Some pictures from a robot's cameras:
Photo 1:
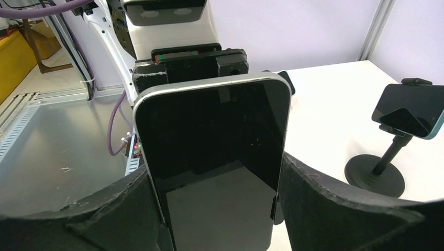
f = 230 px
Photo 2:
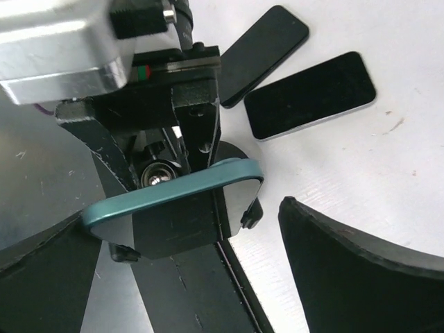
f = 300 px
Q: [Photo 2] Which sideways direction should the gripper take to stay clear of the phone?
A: Left
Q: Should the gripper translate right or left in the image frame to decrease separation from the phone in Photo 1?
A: Right
